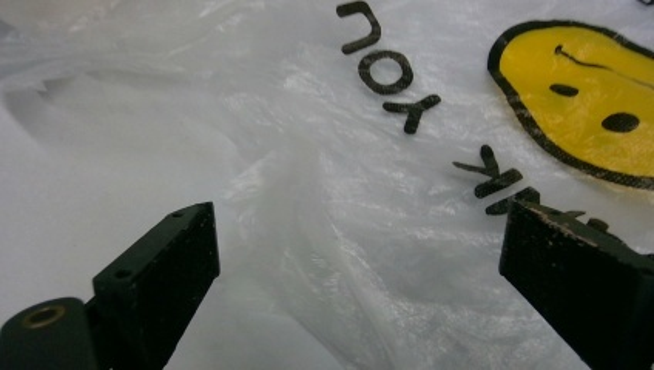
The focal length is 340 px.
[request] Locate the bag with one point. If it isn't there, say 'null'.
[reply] <309, 154>
